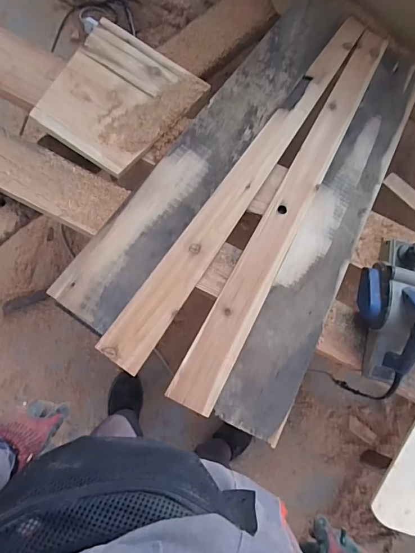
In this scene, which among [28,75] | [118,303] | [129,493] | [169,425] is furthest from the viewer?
[169,425]

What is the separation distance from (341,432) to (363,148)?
3.148 feet

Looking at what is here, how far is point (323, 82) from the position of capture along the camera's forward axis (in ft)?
3.316

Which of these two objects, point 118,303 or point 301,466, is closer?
point 118,303

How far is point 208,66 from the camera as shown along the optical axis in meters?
1.061

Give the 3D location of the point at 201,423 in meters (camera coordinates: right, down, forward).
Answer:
(-0.020, 0.493, 1.334)

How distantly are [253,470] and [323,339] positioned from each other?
678 millimetres

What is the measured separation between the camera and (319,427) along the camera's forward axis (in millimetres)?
1398

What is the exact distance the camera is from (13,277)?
4.500 ft

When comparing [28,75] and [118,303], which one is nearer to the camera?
[118,303]

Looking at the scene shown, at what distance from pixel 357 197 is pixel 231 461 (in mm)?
916

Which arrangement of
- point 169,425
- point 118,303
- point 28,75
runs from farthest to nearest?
point 169,425 > point 28,75 > point 118,303

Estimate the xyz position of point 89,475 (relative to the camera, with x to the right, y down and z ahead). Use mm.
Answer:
(-104, 176, 352)

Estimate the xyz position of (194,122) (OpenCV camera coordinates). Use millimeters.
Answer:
(-30, -369, 954)

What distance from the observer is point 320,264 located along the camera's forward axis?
0.918 m

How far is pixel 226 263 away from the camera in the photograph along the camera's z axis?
90.8 cm

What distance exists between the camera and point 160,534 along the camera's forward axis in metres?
0.272

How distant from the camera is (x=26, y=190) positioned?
89.2 cm

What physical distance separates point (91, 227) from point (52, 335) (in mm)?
624

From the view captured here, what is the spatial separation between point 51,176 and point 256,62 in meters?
0.584

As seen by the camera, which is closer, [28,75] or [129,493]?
[129,493]

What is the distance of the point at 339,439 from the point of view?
1391 millimetres

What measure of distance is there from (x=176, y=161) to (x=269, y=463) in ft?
3.403
